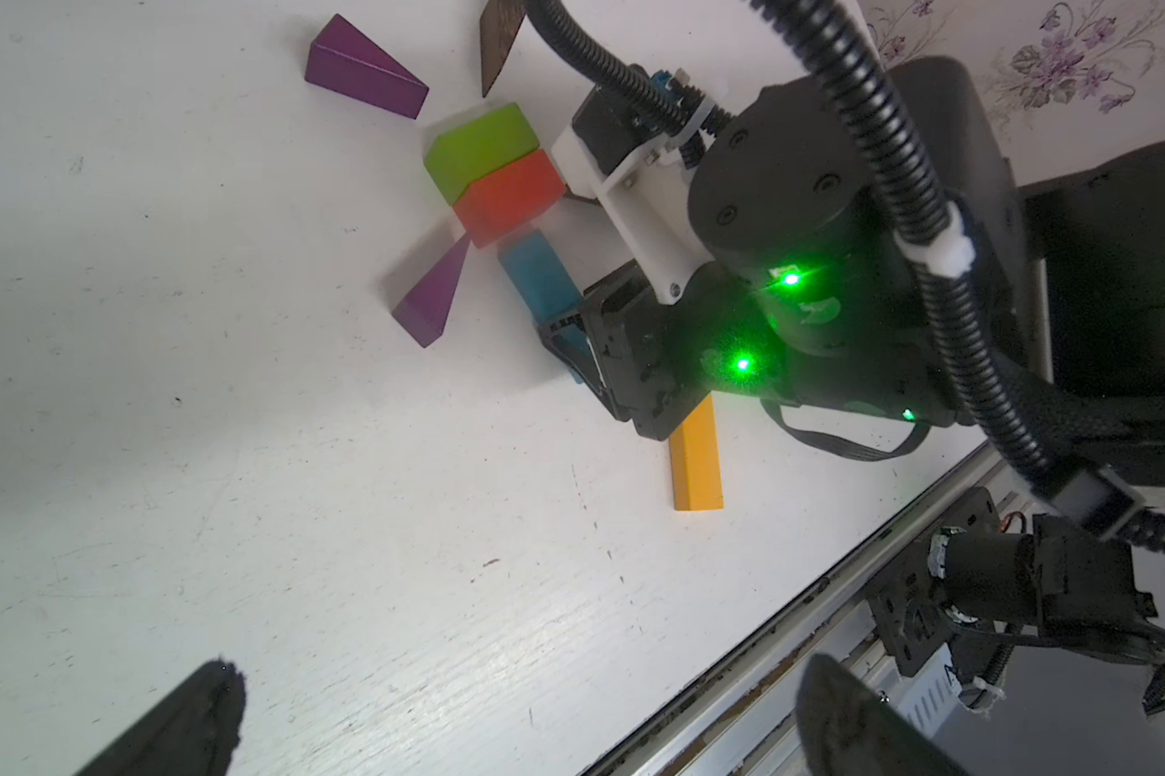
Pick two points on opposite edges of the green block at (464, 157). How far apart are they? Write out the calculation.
Physical size ≈ 6.6 cm
Opposite edges: (433, 179), (524, 118)
Apparent size = √((524 - 433)² + (179 - 118)²) = 110 px
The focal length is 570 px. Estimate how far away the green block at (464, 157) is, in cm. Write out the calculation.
Distance = focal length · physical size / apparent size = 570 · 6.6 / 110 = 34.2 cm
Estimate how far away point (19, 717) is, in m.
0.213
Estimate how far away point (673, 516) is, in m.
0.367
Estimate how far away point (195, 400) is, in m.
0.260
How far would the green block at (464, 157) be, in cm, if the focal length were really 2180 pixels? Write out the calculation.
Distance = focal length · physical size / apparent size = 2180 · 6.6 / 110 = 130.8 cm
